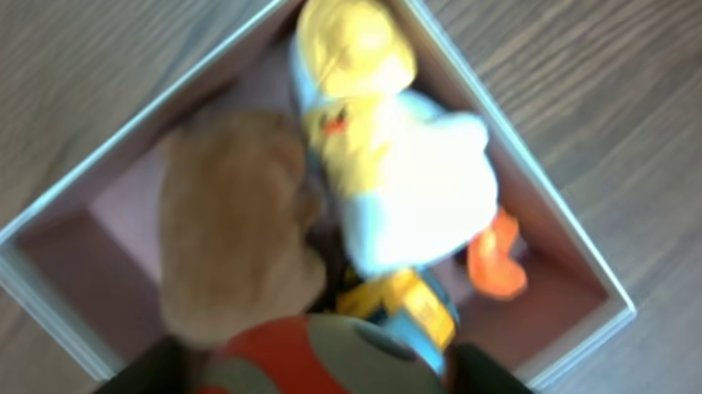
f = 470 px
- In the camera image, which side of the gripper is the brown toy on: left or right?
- left
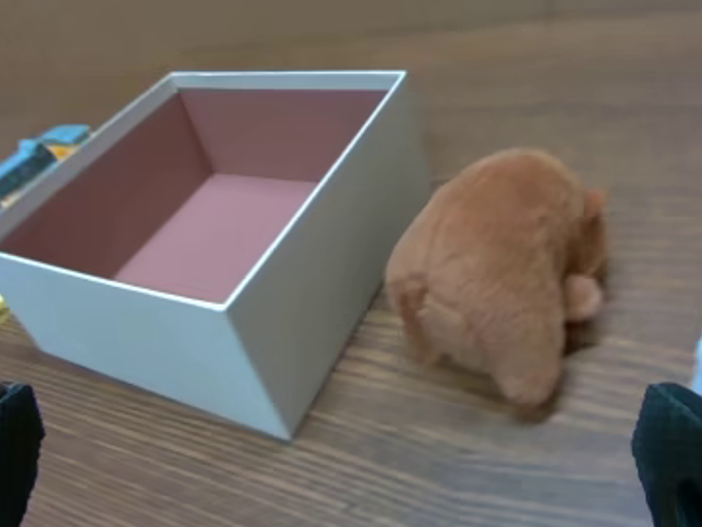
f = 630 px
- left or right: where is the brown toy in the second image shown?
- right
